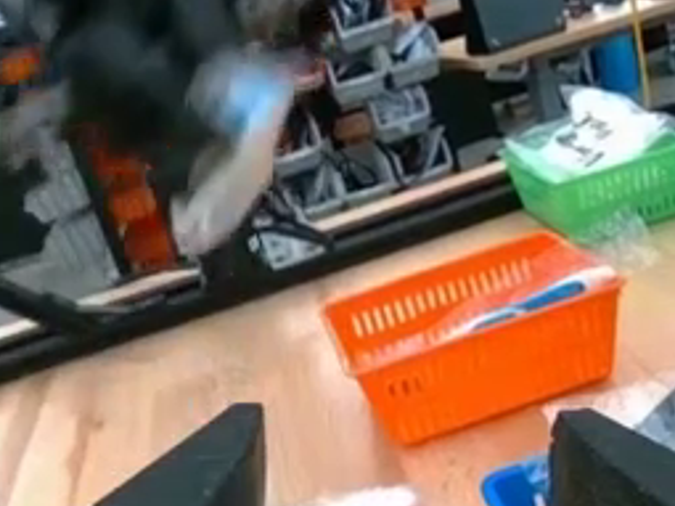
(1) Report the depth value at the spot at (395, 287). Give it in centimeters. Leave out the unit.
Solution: 53.3
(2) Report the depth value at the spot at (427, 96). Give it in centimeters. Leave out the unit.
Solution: 253.2
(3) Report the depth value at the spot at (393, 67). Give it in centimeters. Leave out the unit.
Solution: 234.3
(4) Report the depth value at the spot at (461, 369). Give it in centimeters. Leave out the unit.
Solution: 44.3
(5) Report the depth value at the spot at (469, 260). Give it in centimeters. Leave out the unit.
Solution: 53.6
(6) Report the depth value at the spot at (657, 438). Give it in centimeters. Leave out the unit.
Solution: 29.1
